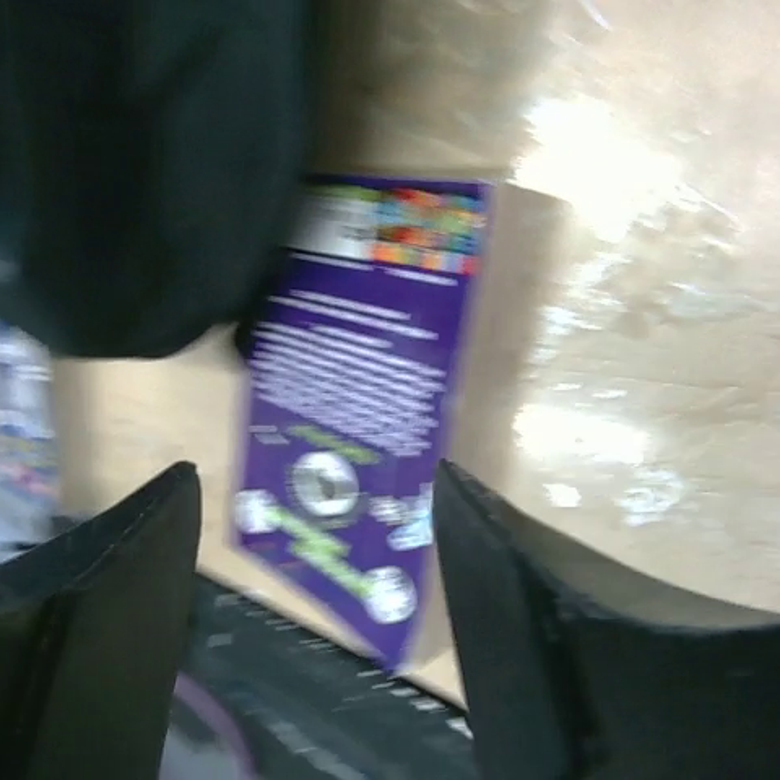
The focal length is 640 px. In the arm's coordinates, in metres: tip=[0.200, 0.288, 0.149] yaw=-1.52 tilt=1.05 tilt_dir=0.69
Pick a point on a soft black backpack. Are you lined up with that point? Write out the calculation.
Soft black backpack: at (122, 137)
Going straight down, the gripper lands at: (571, 422)
Offset right in the picture ≈ -0.106 m
Offset up in the picture ≈ 0.102 m
Picture right, in the arm's axes = (cos(yaw), sin(yaw)) = (cos(-1.52), sin(-1.52)) = (0.051, -0.999)
Picture up, in the arm's axes = (-sin(yaw), cos(yaw)) = (0.999, 0.051)
Move = offset right · picture right + offset up · picture up = -0.106 · (0.051, -0.999) + 0.102 · (0.999, 0.051) = (0.096, 0.111) m
New position = tip + move = (0.200, 0.288) + (0.096, 0.111) = (0.296, 0.399) m
Length of the move = √(0.096² + 0.111²) = 0.147 m
Lined up (within 0.02 m)? 0.147 ≥ 0.02, so no
